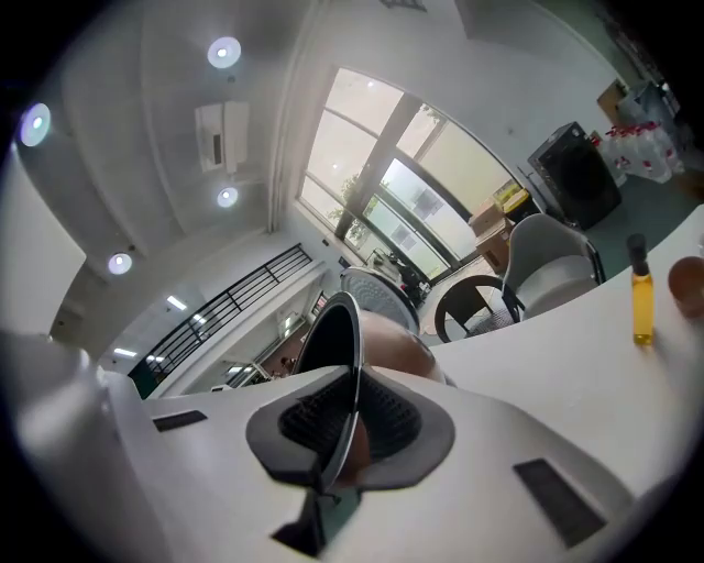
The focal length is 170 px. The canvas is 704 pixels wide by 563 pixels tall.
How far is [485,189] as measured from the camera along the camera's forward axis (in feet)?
7.372

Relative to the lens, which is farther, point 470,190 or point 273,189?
point 273,189

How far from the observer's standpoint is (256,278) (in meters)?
5.112

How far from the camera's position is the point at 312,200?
5.154 meters

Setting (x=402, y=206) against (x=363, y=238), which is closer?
(x=402, y=206)

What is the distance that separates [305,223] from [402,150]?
3833mm

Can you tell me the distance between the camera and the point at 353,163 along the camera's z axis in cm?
352.2

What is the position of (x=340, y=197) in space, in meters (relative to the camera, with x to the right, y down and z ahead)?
(-0.425, -2.500, 4.376)

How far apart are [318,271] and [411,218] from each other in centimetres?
367.6

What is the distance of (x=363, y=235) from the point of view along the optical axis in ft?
15.352

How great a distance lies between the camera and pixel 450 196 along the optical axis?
2709mm

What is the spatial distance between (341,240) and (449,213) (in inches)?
129.57

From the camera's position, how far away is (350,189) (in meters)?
4.040

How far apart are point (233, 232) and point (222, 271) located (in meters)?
1.538

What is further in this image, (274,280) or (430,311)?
(274,280)

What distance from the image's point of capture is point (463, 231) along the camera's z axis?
2.939m

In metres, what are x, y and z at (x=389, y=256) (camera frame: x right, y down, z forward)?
(0.863, -0.733, 4.109)
